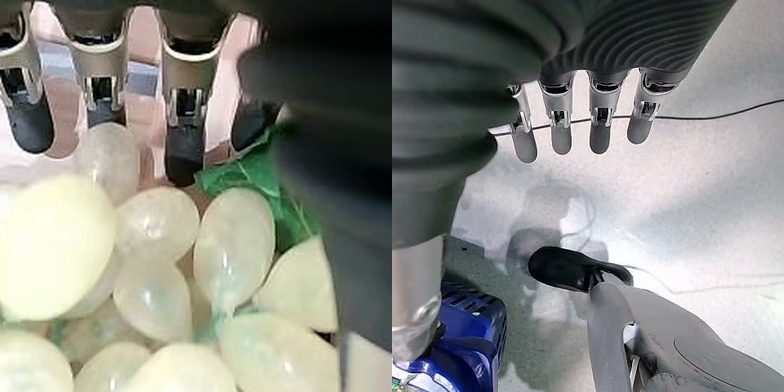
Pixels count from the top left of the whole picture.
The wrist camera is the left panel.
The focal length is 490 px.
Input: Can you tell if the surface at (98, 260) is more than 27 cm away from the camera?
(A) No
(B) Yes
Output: A
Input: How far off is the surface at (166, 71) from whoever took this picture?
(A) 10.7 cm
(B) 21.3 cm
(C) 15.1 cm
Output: C
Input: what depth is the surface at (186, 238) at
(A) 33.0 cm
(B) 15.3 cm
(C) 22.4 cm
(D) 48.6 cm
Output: B
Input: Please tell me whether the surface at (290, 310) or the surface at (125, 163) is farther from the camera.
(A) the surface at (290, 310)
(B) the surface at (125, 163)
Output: B
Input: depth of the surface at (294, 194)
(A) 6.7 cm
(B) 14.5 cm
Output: A
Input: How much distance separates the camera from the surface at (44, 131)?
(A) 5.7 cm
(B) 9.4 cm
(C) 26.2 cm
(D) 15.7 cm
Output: D
